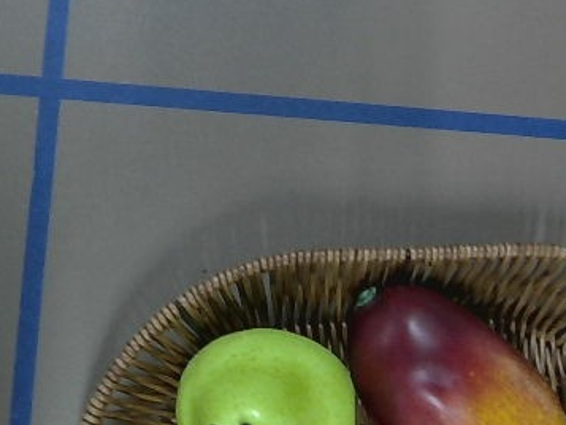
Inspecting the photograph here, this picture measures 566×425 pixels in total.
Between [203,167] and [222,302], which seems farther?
[203,167]

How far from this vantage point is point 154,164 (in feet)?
1.158

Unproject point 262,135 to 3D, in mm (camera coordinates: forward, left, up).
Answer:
(362, 10, 38)

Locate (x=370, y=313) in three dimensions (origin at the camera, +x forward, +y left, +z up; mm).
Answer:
(316, -37, -43)

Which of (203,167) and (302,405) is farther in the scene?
(203,167)

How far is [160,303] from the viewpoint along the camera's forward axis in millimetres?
350

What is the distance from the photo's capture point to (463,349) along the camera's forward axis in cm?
30.4

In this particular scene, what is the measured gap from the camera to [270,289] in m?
0.329

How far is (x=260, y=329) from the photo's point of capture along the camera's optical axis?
34.0cm

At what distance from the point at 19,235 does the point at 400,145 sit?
0.192 metres

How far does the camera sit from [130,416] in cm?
32.2

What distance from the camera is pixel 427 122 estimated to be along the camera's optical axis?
375 millimetres

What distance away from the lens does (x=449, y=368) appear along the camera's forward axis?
30.1cm

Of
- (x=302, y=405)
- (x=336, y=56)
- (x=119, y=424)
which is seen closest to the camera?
(x=302, y=405)

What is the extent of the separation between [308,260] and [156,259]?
0.260 feet

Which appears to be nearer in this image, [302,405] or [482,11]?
[302,405]

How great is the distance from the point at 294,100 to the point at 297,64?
0.060 ft

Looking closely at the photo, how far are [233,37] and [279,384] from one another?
0.173 meters

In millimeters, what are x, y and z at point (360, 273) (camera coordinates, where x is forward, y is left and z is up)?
(326, -34, -27)

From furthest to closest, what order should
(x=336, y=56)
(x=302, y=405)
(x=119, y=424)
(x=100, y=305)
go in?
(x=336, y=56) → (x=100, y=305) → (x=119, y=424) → (x=302, y=405)

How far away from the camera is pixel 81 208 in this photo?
34.7 cm

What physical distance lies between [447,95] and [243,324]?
155 mm

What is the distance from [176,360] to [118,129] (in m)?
0.115
